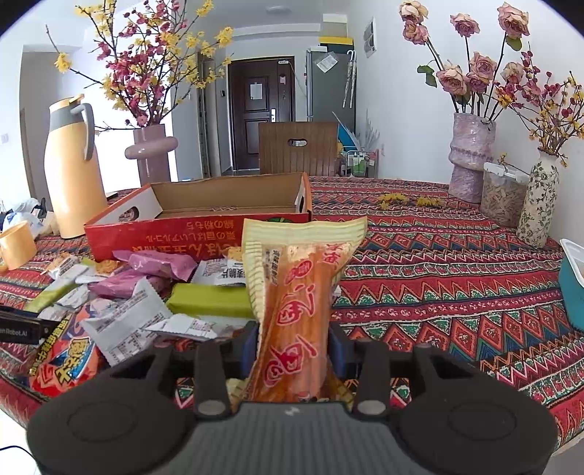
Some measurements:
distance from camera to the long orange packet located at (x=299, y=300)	14.0 cm
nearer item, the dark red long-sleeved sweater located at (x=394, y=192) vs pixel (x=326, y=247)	not in this picture
